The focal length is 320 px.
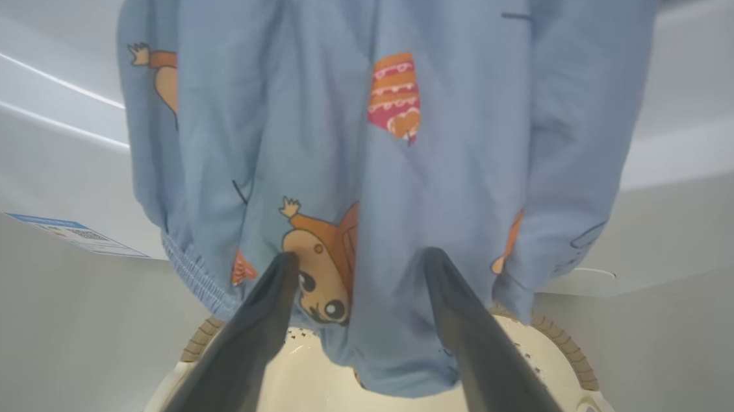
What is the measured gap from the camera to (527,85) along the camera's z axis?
0.078m

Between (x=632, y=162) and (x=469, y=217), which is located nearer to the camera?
(x=469, y=217)

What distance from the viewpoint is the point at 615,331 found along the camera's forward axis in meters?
0.350

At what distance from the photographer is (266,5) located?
3.15 inches

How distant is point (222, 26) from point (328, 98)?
0.113 ft

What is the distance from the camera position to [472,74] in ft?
0.254

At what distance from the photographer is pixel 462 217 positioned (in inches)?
3.62

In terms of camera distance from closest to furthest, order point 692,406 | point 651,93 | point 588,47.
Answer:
point 588,47 < point 651,93 < point 692,406

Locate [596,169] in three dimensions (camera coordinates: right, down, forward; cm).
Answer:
(6.7, -1.1, 9.1)

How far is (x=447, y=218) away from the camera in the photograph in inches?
3.62

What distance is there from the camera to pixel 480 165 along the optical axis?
0.086 meters

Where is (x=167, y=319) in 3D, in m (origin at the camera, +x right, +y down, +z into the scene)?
(-0.227, 0.130, 0.356)

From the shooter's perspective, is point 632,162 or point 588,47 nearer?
point 588,47

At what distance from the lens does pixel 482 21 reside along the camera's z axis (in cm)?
7.3

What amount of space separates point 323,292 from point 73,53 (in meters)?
0.128

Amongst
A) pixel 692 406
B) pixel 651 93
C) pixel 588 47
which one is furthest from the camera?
pixel 692 406

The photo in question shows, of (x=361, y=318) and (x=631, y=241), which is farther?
(x=631, y=241)

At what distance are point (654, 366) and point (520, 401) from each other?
43.1 centimetres

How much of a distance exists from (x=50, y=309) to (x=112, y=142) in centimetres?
36.5

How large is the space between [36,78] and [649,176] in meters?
0.258

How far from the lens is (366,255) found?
9.3 cm

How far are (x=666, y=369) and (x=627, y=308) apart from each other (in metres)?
0.074

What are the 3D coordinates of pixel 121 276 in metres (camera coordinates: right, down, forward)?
(-0.295, 0.085, 0.374)
